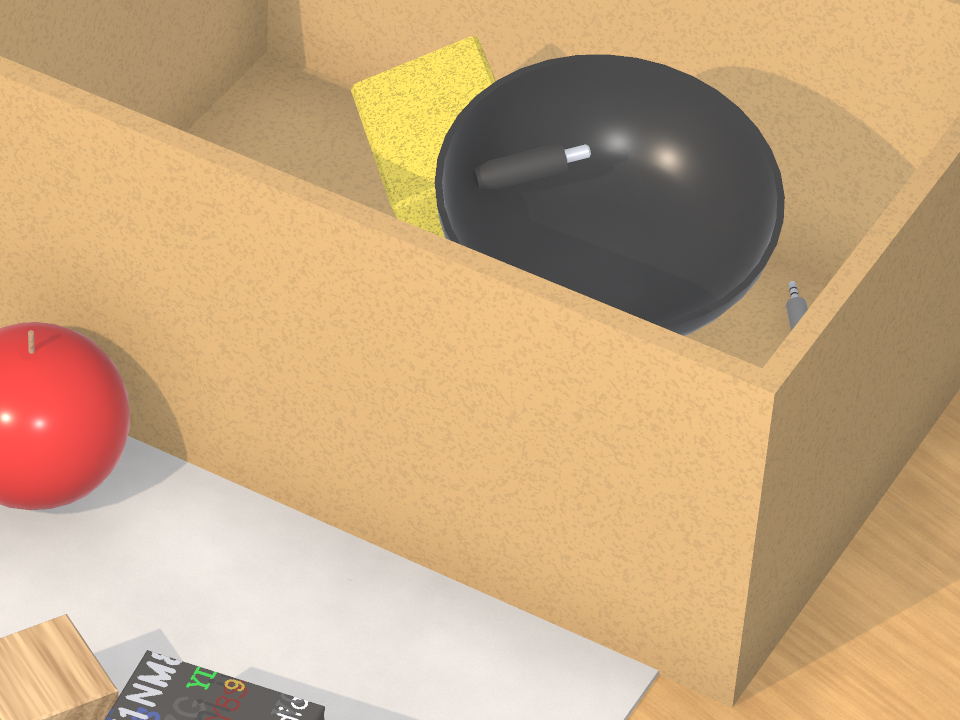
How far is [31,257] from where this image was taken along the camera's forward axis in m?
1.626

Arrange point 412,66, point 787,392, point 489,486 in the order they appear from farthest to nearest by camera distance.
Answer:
point 412,66, point 489,486, point 787,392

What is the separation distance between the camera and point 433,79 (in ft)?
5.542

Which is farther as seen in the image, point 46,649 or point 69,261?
point 69,261

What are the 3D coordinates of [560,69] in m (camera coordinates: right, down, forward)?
(0.033, -0.119, 1.626)

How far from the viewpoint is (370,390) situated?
5.144 feet

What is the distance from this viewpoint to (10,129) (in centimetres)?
158.5

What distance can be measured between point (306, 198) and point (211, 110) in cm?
30.8

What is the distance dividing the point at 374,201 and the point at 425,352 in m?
0.253

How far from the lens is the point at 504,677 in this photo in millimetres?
1573

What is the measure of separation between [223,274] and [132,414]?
0.355 ft

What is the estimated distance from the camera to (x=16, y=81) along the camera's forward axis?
156.6 centimetres

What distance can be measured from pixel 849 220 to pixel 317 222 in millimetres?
305

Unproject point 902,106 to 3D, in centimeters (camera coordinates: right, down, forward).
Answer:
(17.8, -10.7, 167.9)

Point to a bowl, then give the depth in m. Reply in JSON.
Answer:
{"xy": [637, 196], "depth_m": 1.640}

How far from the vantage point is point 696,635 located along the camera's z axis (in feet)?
5.104

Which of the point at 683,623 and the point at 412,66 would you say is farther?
the point at 412,66

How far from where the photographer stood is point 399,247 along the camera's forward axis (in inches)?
59.47
